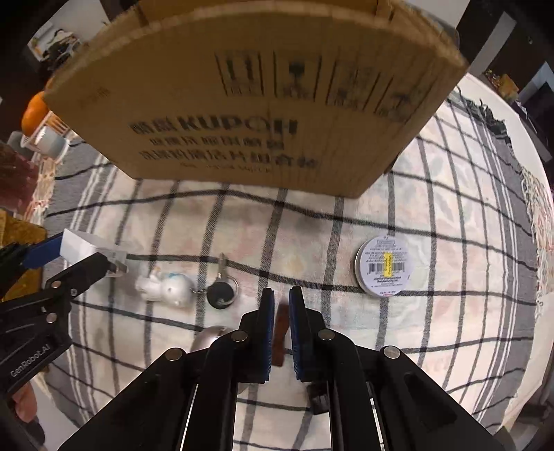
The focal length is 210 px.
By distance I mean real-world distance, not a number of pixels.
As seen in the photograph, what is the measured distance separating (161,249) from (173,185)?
0.209 feet

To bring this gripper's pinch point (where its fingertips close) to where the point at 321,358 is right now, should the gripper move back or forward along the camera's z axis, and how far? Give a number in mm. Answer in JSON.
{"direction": "back", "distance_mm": 58}

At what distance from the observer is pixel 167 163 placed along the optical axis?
0.15 meters

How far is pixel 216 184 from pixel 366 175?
12.9 cm

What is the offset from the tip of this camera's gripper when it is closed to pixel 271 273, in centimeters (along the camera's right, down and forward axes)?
(-0.8, -0.9, 4.1)

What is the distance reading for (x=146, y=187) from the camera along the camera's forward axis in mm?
186

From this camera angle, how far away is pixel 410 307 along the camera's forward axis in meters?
0.16

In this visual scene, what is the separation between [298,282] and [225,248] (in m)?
0.07

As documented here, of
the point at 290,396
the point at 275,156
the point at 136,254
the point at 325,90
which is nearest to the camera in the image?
the point at 325,90

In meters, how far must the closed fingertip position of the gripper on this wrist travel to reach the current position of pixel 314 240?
0.06

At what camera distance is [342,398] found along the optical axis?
0.05 metres

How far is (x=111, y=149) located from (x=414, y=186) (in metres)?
0.28

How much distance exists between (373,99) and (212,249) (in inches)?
6.21

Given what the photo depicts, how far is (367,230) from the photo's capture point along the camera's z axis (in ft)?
0.58

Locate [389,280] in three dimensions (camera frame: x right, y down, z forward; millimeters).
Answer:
(86, 33, 150)

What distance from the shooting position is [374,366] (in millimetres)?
64

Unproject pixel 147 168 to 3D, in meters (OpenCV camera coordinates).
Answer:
(-0.119, -0.063, 0.157)

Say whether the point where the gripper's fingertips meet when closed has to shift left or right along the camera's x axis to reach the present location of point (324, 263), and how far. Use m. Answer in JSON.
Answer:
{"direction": "right", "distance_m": 0.035}

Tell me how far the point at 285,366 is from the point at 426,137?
11.77 inches

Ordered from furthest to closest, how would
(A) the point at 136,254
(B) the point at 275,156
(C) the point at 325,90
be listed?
(A) the point at 136,254 → (B) the point at 275,156 → (C) the point at 325,90

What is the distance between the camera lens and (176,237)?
0.578 ft

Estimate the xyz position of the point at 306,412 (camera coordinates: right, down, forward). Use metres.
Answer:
(0.023, 0.155, 0.144)

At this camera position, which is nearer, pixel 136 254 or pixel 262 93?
pixel 262 93

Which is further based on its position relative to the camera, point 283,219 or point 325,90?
point 283,219

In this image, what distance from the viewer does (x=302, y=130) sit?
0.10 meters

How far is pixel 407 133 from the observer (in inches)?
3.14

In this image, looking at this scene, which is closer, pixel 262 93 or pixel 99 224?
pixel 262 93
